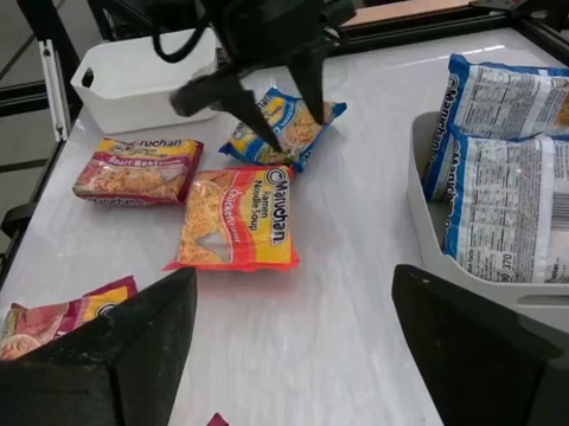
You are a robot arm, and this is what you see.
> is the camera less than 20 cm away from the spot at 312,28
no
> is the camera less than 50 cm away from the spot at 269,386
yes
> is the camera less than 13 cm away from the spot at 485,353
yes
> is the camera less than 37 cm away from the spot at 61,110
no
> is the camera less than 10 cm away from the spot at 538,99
no
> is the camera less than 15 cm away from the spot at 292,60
no
